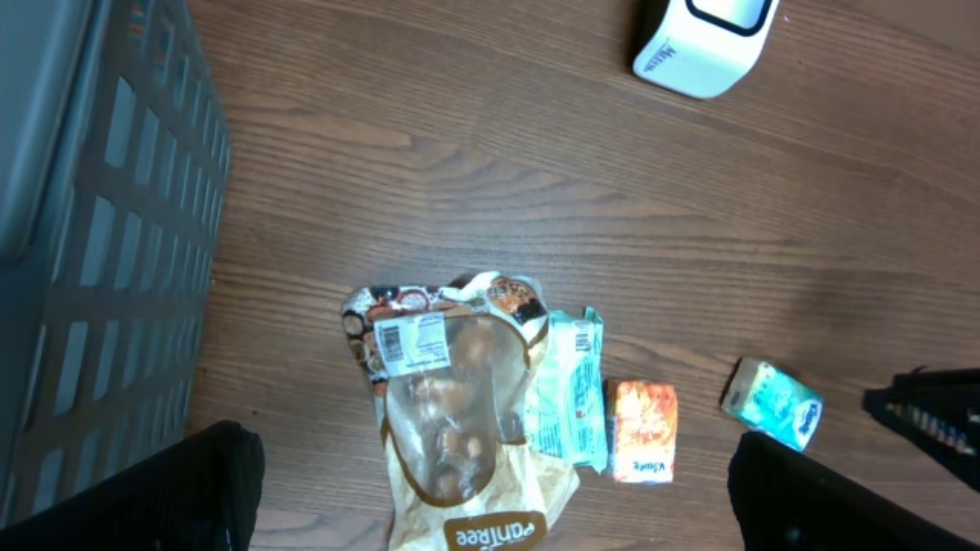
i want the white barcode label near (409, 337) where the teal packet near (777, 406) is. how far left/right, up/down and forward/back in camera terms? Right by 29.0 centimetres, down by 6.5 centimetres, forward by 6.7 centimetres
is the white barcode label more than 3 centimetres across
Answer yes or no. Yes
